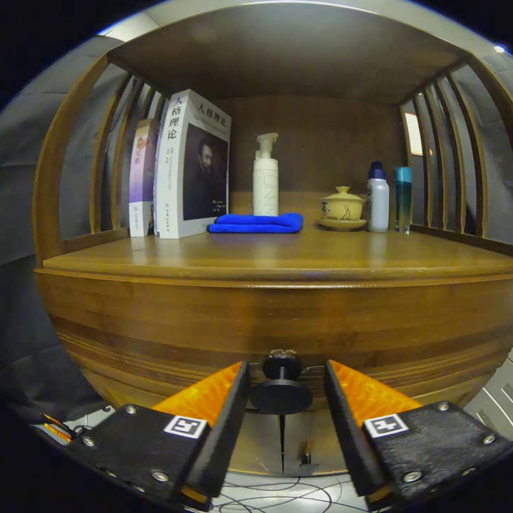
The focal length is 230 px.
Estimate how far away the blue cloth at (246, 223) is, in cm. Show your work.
Real size ≈ 13.5 cm
Edge pixels: (214, 223), (302, 223)
Size in pixels = 302 - 214 = 88 px
Distance = focal length × real size / size in pixels = 230 × 13.5 / 88 = 35.3 cm
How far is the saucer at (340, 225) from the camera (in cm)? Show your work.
Real size ≈ 7.4 cm
Edge pixels: (319, 223), (364, 225)
Size in pixels = √((364 - 319)² + (225 - 223)²) = 45 px
Distance = focal length × real size / size in pixels = 230 × 7.4 / 45 = 37.8 cm
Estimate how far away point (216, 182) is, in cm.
37.1
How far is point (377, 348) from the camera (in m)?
0.152
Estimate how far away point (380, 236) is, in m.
0.310
